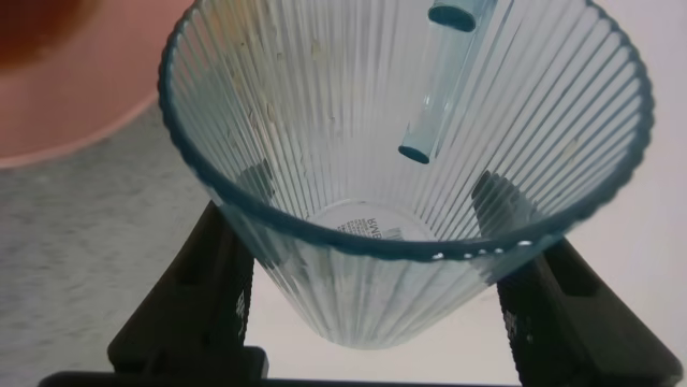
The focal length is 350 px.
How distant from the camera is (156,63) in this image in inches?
5.05

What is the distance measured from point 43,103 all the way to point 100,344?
0.201 meters

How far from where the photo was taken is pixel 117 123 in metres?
0.120

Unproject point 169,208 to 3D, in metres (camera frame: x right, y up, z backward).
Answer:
(-0.127, -0.008, -0.256)

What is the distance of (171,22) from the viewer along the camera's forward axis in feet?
0.427

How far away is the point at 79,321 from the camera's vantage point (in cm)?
22.1

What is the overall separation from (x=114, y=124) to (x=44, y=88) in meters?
0.025

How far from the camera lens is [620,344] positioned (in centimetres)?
6.7

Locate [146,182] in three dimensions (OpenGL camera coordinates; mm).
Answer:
(-129, 10, -230)

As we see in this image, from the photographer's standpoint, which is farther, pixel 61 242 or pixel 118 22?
pixel 61 242

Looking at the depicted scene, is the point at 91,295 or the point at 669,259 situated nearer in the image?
the point at 91,295

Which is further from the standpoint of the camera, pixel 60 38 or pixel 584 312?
pixel 60 38

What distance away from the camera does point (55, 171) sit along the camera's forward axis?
0.177 meters

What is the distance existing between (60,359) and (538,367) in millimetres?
271

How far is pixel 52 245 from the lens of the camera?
7.35 inches

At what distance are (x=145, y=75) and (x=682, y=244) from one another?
15.66 inches

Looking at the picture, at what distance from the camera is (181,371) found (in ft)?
0.200
